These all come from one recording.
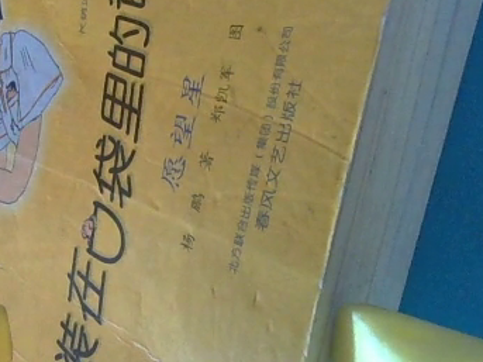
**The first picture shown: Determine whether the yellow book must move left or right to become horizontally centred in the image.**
right

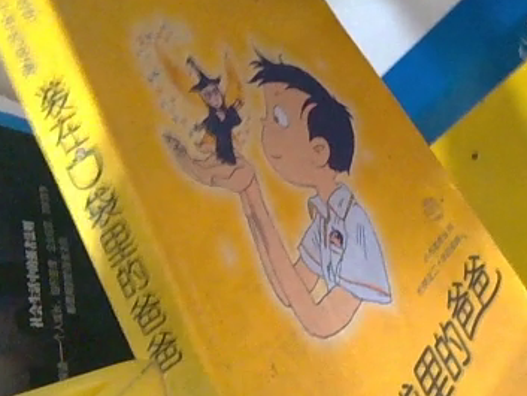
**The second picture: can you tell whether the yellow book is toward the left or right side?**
right

